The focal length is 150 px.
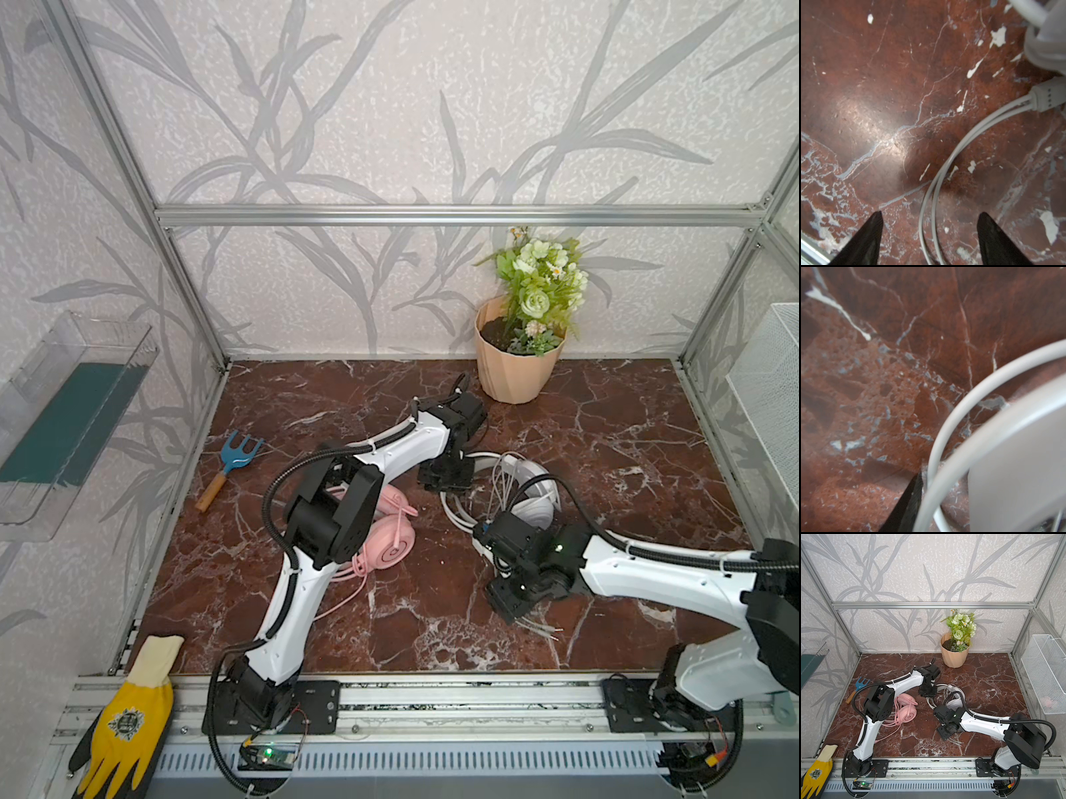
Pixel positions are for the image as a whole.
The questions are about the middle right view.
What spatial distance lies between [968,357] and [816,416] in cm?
8.3

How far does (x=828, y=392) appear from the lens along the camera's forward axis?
0.257ft

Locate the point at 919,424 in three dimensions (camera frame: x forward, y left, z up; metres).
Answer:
(0.084, 0.007, -0.013)

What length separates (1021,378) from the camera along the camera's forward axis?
0.07 meters

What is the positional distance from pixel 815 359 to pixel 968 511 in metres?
0.13

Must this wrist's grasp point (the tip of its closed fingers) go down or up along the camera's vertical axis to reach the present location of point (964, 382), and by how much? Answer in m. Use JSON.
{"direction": "up", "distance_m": 0.059}

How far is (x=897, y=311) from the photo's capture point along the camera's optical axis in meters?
0.07

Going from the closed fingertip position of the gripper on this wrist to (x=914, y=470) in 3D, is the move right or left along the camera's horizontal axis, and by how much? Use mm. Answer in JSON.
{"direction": "left", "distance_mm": 19}

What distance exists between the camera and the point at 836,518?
11.0 cm

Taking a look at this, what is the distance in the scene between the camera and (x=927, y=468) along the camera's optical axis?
0.311ft

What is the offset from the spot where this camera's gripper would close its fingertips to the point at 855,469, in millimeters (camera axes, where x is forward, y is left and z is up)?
(1, 55, 11)

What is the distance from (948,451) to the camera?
0.295 ft

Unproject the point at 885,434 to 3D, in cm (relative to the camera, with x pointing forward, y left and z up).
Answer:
(8.6, 2.6, -1.8)

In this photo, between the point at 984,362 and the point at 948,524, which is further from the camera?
the point at 948,524

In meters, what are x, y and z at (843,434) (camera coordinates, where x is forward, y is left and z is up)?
(0.087, 0.049, -0.018)

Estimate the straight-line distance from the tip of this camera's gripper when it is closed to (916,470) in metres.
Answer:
0.02

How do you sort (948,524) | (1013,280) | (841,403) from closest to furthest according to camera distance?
(1013,280)
(841,403)
(948,524)

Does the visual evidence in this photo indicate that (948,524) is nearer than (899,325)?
No

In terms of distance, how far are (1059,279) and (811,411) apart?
13.0cm

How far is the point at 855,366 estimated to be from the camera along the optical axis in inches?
2.90

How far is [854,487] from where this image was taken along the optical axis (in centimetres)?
10.0

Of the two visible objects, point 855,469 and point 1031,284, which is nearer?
point 1031,284

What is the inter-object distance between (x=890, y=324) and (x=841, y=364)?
0.03 m

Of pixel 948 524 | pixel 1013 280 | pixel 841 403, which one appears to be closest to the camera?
pixel 1013 280

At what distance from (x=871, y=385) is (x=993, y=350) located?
6.2 centimetres

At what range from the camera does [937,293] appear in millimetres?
63

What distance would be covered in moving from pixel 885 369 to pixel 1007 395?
6.4cm
